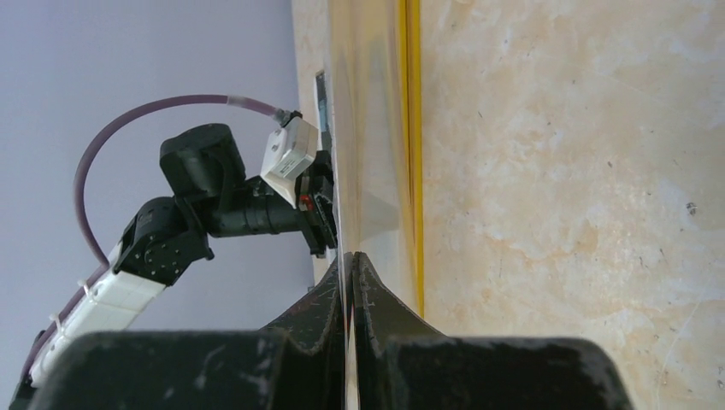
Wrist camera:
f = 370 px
How do point 484,198 and point 150,82 compare, which is closer to the camera?
(A) point 150,82
(B) point 484,198
=> B
Please report the distance between the lens and point 441,30.
(A) 168 mm
(B) 329 mm
=> B
between point 274,254 and point 446,48 which is further from camera
(A) point 274,254
(B) point 446,48
=> A
Estimate the camera's range to point 277,223.
(A) 183 mm
(B) 1594 mm
(C) 775 mm
(D) 377 mm
=> D
Give me the range from the camera to point 532,213.
(A) 261 mm
(B) 537 mm
=> A
Tell me the distance between point 484,198 and point 441,30.
(A) 78 mm
(B) 625 mm
(C) 312 mm
(D) 156 mm
=> D
